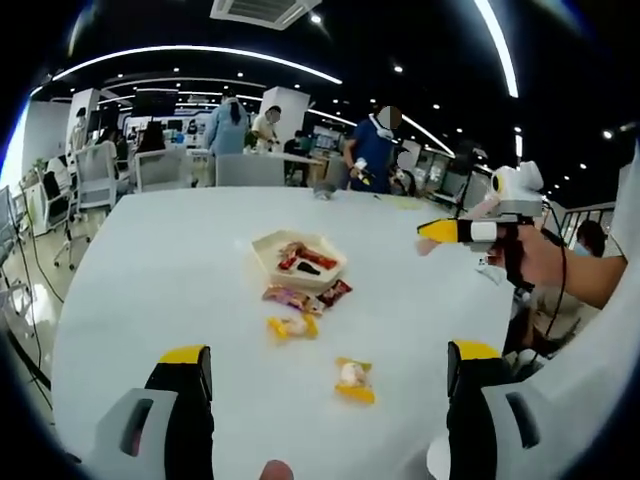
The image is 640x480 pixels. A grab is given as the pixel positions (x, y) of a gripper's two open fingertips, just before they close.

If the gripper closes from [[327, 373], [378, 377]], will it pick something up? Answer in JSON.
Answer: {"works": true}

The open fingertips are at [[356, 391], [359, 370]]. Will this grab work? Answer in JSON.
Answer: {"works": false, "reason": "too_narrow"}

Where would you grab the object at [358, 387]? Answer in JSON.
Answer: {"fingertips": [[331, 374], [374, 385]]}

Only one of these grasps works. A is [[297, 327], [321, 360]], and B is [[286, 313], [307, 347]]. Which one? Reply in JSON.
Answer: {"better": "B", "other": "finger_hits_object"}

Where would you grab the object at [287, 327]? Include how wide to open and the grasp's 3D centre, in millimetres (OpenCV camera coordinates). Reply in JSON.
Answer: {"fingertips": [[289, 316], [301, 342]], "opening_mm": 55, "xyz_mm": [-47, 126, 306]}

